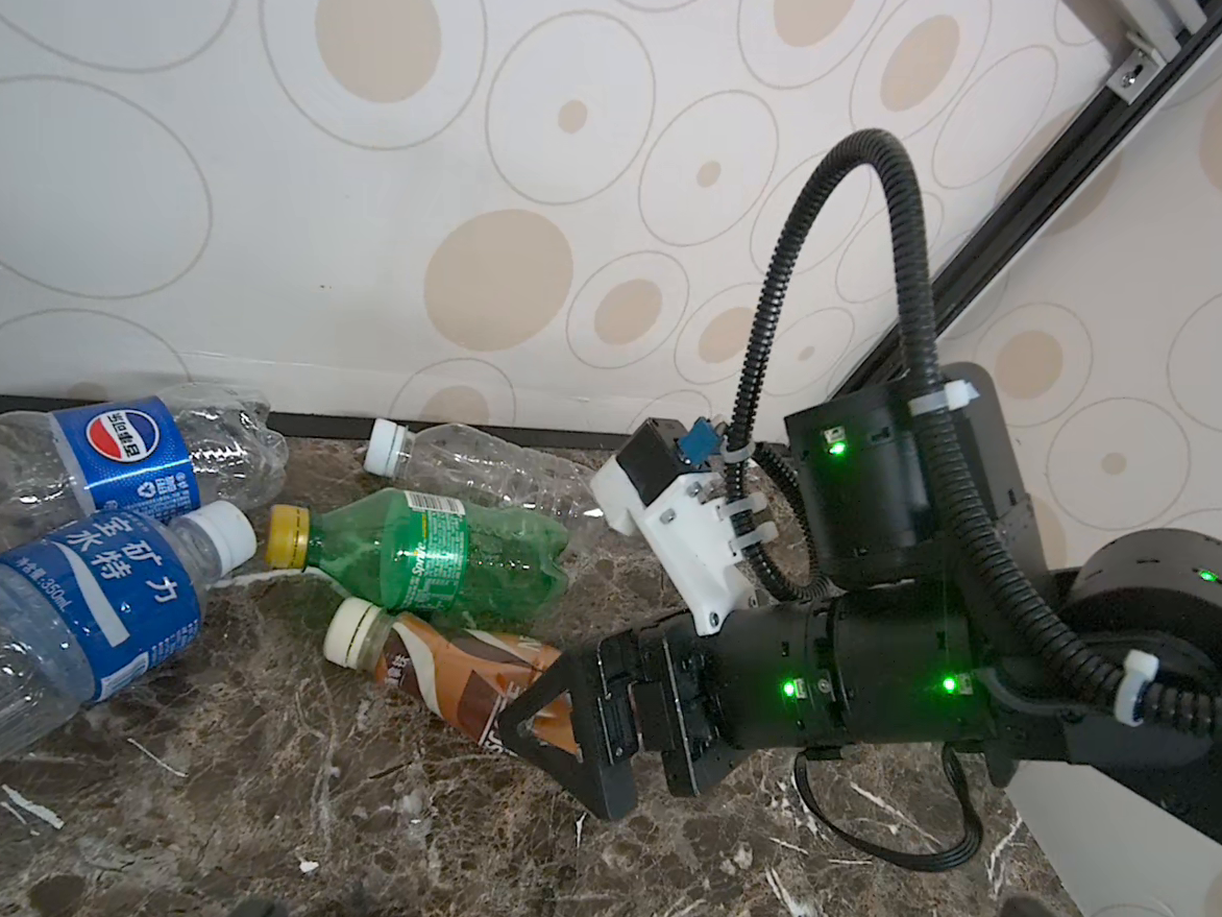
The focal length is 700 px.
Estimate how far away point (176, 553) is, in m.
0.298
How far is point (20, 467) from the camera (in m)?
0.295
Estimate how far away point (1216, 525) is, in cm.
54.1
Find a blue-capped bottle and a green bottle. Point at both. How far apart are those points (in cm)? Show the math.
Blue-capped bottle: pixel (180, 450), depth ≈ 32.9 cm
Green bottle: pixel (445, 558), depth ≈ 36.9 cm
Difference in the image plane ≈ 12.4 cm
Depth difference = 36.9 − 32.9 = 4.0 cm
Total distance = √(difference in the image plane² + depth difference²) = √(12.4² + 4.0²) = 13.0 cm
